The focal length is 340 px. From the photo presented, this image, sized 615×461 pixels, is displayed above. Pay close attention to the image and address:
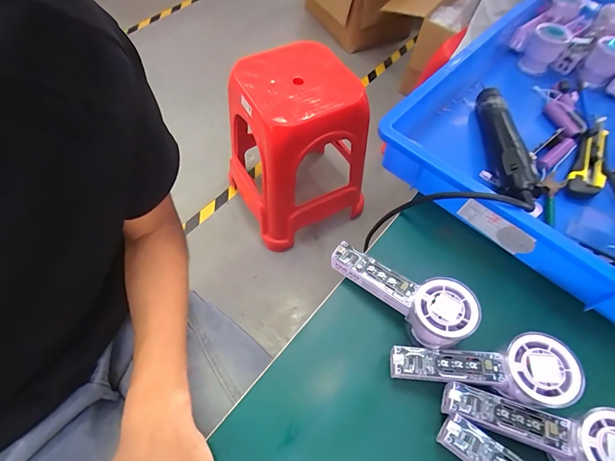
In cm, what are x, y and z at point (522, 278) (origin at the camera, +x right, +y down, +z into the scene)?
(24.9, 5.6, 39.3)

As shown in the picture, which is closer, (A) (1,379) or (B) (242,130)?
(A) (1,379)

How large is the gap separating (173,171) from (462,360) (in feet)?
1.213

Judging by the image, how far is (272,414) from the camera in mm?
380

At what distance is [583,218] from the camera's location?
0.402 meters

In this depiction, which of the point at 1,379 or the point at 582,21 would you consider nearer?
the point at 1,379

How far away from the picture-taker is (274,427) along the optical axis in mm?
373

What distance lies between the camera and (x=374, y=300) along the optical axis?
36.3 centimetres

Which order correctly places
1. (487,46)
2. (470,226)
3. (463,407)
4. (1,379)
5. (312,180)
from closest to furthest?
(463,407) < (1,379) < (470,226) < (487,46) < (312,180)

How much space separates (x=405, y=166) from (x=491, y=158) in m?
0.145

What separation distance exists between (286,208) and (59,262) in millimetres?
810

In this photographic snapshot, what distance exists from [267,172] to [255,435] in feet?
2.441

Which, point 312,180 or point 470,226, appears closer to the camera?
point 470,226

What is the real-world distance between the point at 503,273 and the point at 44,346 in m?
0.504

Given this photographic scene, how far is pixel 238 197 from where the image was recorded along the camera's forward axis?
4.557 feet

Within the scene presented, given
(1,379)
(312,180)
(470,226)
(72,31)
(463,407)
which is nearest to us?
(72,31)

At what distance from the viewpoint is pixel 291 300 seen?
45.58 inches

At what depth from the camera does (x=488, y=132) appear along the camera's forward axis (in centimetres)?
47.8

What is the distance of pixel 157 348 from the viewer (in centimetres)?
32.4

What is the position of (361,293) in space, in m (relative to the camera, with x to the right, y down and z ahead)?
(0.059, 0.069, 0.370)

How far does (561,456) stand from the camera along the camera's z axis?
274 millimetres

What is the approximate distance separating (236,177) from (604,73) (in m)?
1.018

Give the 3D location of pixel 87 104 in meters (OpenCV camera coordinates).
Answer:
(-0.171, -0.098, 0.264)
